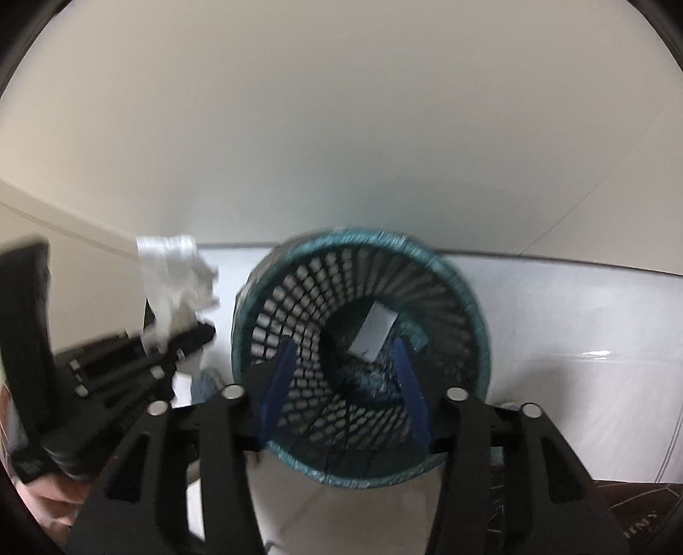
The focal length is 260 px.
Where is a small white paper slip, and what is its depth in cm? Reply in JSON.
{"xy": [380, 319], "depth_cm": 48.0}
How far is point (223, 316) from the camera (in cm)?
59.1
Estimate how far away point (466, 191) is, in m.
0.221
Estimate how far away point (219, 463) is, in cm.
4.9
